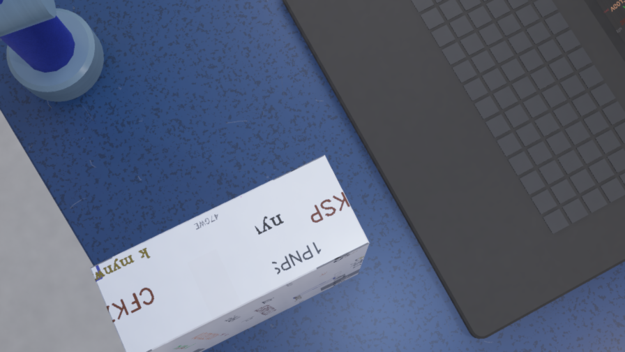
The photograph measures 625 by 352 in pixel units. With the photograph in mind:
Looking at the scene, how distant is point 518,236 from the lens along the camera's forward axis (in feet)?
2.112

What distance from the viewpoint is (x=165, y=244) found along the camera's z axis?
454 millimetres

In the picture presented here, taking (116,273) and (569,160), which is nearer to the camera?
(116,273)

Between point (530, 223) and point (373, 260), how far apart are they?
136 millimetres

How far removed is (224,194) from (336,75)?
0.145m

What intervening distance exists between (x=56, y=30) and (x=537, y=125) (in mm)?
413

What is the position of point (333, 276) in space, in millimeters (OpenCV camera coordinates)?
(15, 74, 557)

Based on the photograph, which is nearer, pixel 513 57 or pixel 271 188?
pixel 271 188

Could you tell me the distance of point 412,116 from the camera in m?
0.669

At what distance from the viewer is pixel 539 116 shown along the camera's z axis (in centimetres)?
66.6

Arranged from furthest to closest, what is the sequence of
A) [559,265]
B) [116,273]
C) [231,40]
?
[231,40] > [559,265] > [116,273]

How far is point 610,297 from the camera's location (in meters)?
0.643

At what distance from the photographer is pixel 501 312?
2.069ft

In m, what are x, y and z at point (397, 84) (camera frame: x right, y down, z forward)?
(0.076, -0.081, 0.675)

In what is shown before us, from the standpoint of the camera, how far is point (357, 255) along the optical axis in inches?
19.23

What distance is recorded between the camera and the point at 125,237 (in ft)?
2.178

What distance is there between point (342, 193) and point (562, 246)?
27.0 cm

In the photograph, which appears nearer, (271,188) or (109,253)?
(271,188)

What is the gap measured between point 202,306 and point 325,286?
0.182 m

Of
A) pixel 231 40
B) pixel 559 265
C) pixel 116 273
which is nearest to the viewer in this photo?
pixel 116 273

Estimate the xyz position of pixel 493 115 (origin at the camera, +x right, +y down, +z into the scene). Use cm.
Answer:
(15.8, -5.3, 66.7)

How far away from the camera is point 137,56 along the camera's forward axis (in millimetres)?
700

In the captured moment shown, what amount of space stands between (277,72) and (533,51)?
0.752ft
